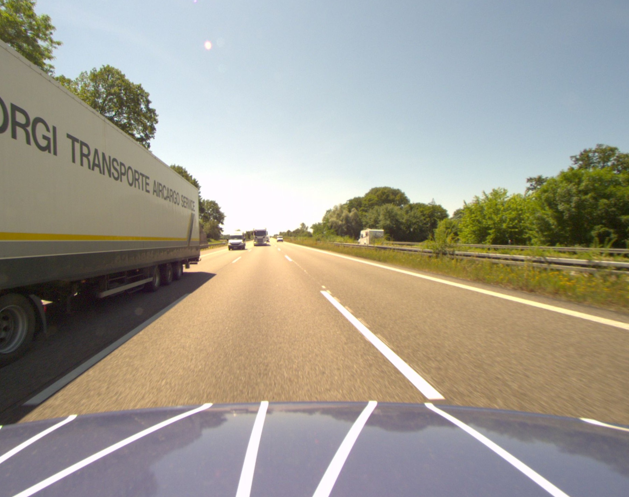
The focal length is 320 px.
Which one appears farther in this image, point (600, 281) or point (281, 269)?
point (281, 269)

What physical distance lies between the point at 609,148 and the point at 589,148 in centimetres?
324

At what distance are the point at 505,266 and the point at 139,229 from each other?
37.8ft

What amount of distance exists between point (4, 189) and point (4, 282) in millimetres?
1149

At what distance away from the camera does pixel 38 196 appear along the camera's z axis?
3977 millimetres

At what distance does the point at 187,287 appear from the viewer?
10513mm

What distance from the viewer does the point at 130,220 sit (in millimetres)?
6974

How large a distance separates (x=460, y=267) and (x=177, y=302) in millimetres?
10560

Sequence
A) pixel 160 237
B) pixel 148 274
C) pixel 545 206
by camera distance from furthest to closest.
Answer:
pixel 545 206, pixel 160 237, pixel 148 274

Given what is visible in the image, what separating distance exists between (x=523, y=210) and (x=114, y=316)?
52.7 m

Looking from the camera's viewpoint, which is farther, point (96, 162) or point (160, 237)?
point (160, 237)

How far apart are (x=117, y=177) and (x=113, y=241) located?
1423 millimetres

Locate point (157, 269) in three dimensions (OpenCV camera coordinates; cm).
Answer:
(-471, 63, 889)

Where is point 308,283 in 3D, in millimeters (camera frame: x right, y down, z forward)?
(-321, 1235, 11267)

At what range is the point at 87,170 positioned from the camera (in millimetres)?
5278

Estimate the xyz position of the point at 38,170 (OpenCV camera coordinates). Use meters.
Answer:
(-3.97, -1.12, 3.98)

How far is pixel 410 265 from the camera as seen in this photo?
16.0 m

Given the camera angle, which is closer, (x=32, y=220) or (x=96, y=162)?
(x=32, y=220)

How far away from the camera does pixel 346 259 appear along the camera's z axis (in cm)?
2216

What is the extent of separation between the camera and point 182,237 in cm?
1152

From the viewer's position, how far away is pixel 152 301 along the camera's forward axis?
26.9 ft

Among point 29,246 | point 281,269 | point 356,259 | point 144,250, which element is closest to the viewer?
point 29,246

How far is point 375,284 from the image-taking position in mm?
11088
